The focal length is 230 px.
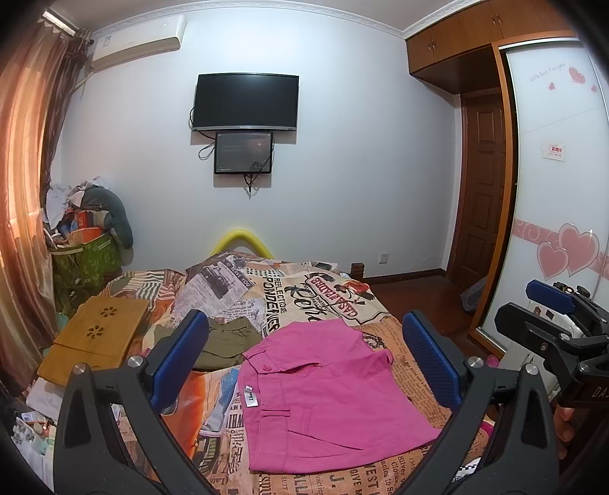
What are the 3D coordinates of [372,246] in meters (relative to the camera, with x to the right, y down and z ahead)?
(0.590, 0.005, 2.032)

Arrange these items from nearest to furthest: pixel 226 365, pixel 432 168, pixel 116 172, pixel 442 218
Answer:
pixel 226 365 < pixel 116 172 < pixel 432 168 < pixel 442 218

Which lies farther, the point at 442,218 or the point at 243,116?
the point at 442,218

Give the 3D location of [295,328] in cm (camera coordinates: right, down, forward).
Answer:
(-2.8, 22.0, 60.2)

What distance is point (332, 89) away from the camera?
1532 millimetres

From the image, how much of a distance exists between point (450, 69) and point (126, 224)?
2891 millimetres

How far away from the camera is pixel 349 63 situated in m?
1.49

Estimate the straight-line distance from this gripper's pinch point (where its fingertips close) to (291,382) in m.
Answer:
0.34

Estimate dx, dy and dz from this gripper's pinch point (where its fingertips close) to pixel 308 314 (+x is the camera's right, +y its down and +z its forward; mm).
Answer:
(9, 177, 570)

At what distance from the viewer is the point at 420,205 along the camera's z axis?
204.6 cm

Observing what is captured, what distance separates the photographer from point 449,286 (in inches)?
82.53

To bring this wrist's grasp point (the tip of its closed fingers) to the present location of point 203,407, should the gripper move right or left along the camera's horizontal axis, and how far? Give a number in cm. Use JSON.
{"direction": "left", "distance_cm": 20.9}

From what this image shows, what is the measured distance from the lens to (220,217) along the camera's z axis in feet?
5.34

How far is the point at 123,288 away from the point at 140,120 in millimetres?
1254

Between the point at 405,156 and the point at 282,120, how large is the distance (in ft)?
3.70

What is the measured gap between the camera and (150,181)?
140.5 cm

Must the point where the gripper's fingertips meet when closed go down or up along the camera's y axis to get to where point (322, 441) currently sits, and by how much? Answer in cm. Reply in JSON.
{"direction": "down", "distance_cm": 25.2}

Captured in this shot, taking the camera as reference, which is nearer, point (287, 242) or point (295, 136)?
point (295, 136)

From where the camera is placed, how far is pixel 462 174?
1.94m

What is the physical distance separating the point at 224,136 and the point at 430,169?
185.4 centimetres

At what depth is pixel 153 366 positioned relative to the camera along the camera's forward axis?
0.07 m

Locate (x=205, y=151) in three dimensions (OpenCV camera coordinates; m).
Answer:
(-0.715, -0.670, 1.463)

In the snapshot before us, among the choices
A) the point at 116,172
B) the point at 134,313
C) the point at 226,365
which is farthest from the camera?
the point at 116,172

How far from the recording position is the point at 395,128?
1755 mm

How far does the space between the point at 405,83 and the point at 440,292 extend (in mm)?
2030

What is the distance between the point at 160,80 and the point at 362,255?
2.26 metres

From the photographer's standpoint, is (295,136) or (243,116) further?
(295,136)
